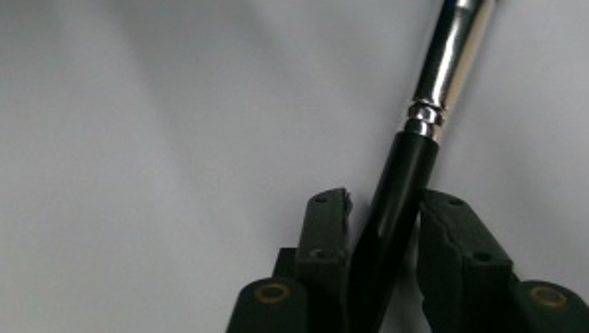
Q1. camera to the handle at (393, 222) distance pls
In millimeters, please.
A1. 87 mm

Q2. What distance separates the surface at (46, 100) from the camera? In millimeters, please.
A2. 136 mm

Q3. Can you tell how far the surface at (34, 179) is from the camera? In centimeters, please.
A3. 12.9 cm

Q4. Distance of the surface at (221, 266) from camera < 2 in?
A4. No

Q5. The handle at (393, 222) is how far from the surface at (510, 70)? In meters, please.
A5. 0.064 m

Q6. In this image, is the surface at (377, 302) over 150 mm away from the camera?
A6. No

